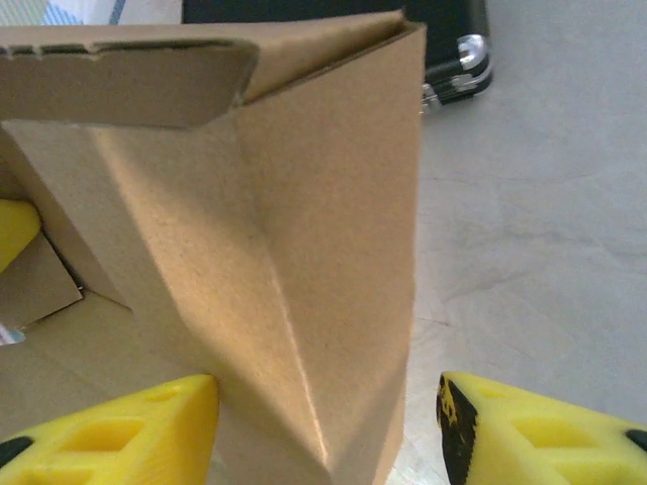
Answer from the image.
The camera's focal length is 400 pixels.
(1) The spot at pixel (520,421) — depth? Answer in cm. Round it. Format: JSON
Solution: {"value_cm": 7}
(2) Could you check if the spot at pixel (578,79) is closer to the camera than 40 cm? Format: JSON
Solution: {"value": true}
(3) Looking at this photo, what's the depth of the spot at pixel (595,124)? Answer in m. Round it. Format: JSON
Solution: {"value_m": 0.27}
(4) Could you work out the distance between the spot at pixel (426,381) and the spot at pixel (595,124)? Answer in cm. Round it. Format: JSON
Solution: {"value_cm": 22}
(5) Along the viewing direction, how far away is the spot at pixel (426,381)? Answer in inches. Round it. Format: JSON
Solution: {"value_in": 12}
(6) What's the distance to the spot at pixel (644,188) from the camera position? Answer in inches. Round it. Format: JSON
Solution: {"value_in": 10}
